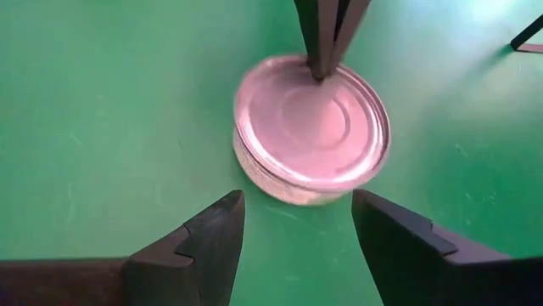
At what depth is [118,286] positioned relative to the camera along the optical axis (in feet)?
0.116

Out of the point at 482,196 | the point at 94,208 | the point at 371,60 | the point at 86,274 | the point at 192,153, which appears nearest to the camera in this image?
the point at 86,274

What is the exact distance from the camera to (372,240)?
8.9cm

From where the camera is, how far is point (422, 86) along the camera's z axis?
23.2 centimetres

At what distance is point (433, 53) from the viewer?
0.255 metres

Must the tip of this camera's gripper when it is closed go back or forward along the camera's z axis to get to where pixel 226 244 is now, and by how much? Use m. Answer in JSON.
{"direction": "back", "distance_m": 0.029}

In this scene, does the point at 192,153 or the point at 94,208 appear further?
the point at 192,153

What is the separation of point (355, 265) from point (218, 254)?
0.356 ft

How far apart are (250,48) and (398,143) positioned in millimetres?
132

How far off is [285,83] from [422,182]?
0.116 m

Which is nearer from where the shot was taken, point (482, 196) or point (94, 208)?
point (94, 208)

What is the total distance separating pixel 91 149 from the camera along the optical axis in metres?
0.153

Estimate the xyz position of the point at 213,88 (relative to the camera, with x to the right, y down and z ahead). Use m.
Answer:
(-0.043, -0.044, 0.188)

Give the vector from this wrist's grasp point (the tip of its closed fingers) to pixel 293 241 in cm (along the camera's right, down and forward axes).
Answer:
(-0.1, 3.1, 4.5)

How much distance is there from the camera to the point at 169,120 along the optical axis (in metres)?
0.171

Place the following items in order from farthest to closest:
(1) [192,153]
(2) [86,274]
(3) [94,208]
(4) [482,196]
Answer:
(4) [482,196] > (1) [192,153] > (3) [94,208] > (2) [86,274]

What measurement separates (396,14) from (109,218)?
11.70 inches

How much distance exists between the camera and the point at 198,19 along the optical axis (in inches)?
8.43

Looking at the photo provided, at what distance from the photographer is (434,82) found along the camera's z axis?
0.779 feet

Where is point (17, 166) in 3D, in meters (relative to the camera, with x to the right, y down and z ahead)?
(-0.135, 0.007, 0.142)

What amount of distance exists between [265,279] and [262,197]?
44 mm

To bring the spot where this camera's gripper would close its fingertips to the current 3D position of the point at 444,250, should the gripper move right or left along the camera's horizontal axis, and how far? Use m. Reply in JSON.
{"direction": "right", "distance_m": 0.027}

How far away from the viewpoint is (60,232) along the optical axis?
13.3 centimetres

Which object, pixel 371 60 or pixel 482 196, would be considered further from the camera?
pixel 371 60

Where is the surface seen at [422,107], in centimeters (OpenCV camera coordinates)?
(11.8, -3.7, 22.1)

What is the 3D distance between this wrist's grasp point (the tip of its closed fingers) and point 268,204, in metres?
0.054

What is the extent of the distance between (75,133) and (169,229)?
0.259 feet
